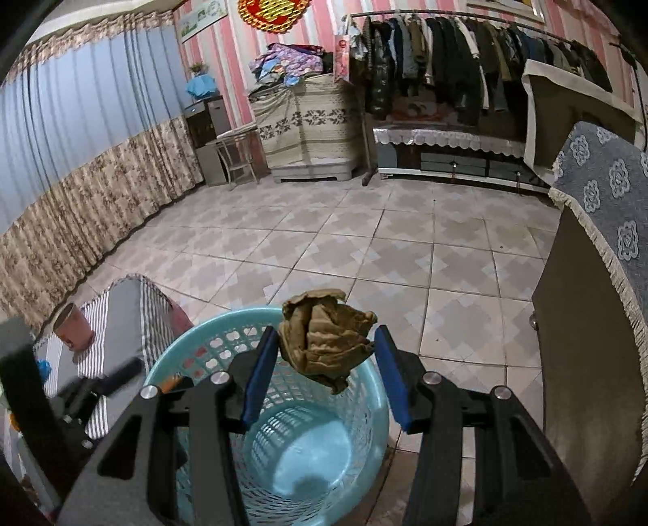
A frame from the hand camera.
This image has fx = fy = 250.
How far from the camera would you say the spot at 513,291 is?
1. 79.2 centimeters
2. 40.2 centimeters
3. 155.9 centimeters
1
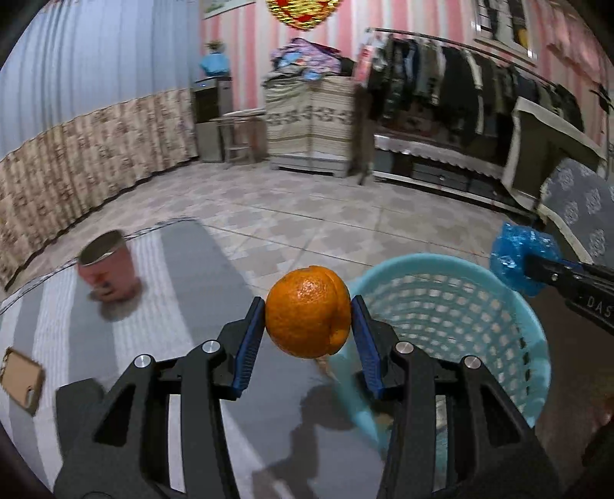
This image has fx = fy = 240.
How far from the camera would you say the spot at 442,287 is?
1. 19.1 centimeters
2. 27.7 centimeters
2
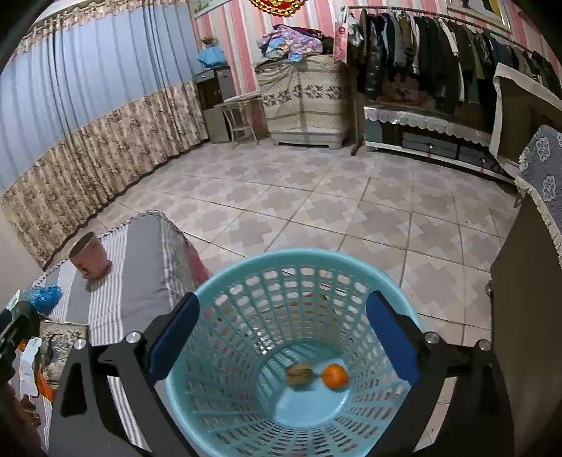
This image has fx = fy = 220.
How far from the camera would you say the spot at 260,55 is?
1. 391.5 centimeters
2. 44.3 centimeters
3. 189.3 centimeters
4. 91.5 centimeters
3
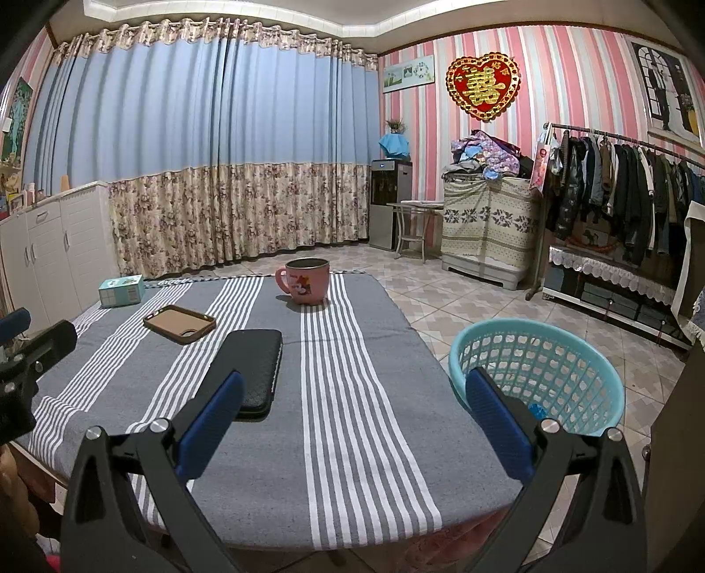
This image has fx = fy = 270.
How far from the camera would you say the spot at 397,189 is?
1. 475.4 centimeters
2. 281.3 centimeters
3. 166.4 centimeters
2
